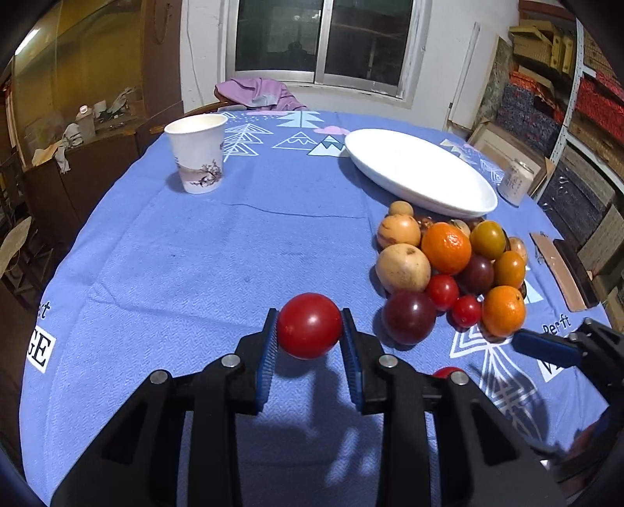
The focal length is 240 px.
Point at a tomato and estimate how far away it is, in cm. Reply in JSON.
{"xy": [308, 321], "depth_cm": 10.1}
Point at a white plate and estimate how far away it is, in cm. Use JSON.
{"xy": [419, 171], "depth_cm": 34.8}
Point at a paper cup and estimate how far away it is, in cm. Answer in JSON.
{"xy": [195, 138], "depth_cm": 20.4}
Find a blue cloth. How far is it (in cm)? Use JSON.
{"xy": [167, 275], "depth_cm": 17.3}
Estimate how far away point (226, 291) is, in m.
0.172
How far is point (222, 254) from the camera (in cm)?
19.6
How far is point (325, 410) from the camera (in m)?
0.122
